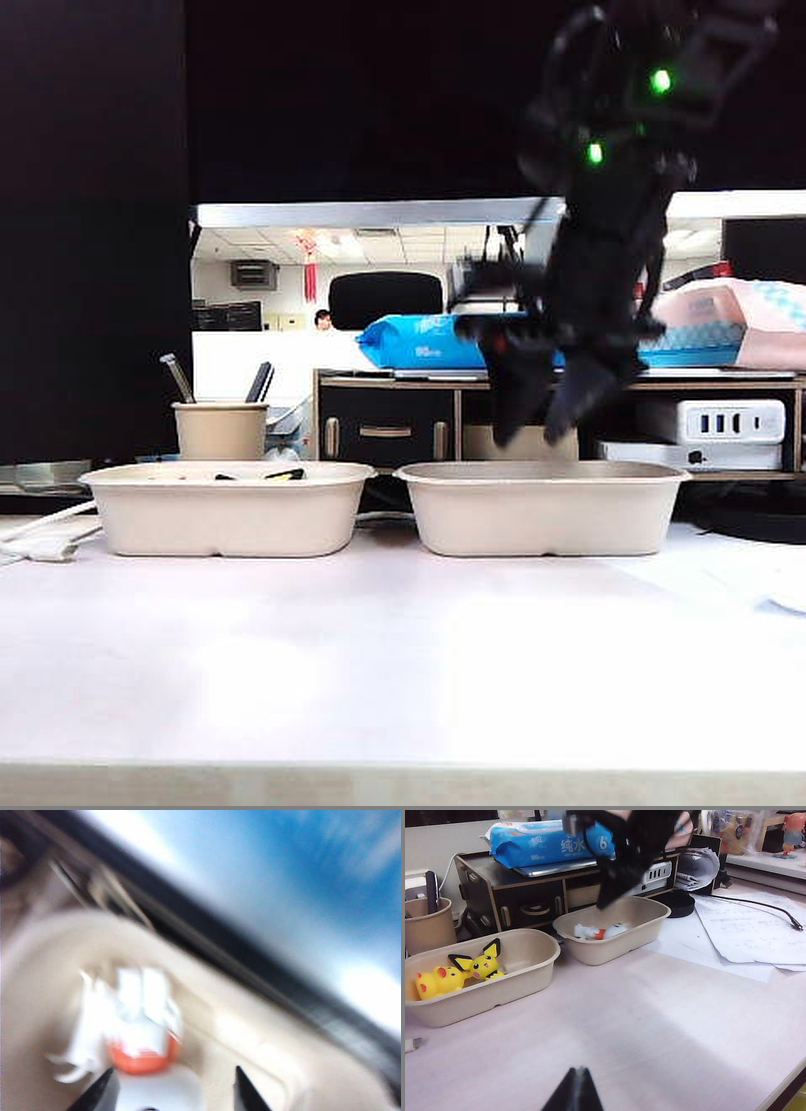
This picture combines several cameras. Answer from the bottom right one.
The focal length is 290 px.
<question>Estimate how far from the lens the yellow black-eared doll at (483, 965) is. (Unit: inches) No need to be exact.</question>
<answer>14</answer>
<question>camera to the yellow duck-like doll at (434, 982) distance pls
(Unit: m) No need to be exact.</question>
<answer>0.34</answer>
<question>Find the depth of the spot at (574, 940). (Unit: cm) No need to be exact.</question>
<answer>39</answer>
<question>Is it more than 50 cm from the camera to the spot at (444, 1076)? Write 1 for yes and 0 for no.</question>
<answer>0</answer>
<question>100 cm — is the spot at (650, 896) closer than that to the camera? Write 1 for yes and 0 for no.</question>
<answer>1</answer>
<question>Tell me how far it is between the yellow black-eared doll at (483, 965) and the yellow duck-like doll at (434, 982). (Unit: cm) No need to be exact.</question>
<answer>6</answer>
